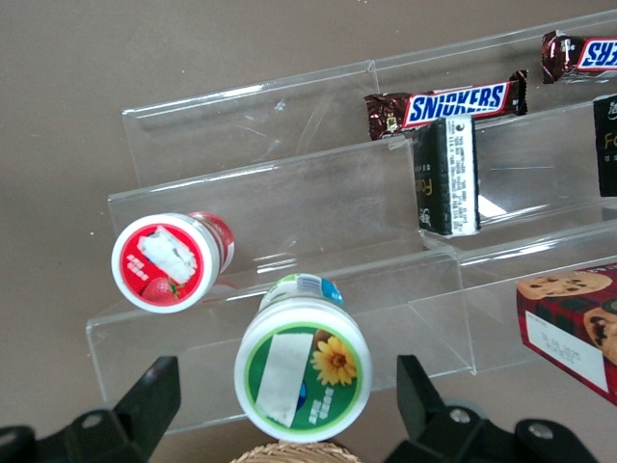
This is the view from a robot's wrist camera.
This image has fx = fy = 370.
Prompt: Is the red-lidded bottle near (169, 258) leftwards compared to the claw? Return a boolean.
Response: true

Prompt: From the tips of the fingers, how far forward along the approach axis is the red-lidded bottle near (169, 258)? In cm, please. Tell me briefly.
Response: Roughly 4.8 centimeters ahead of the tips.

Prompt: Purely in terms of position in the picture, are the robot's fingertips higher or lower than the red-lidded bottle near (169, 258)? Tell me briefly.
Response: The robot's fingertips are lower in the picture.

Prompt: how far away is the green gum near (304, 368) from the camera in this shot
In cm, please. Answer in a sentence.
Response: The depth is 14.2 centimeters.

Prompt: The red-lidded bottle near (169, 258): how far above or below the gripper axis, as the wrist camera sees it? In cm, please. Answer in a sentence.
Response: I'd say 3.3 centimeters up.

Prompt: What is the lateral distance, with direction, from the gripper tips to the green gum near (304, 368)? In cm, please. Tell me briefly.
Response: Just about 0.6 centimeters right.

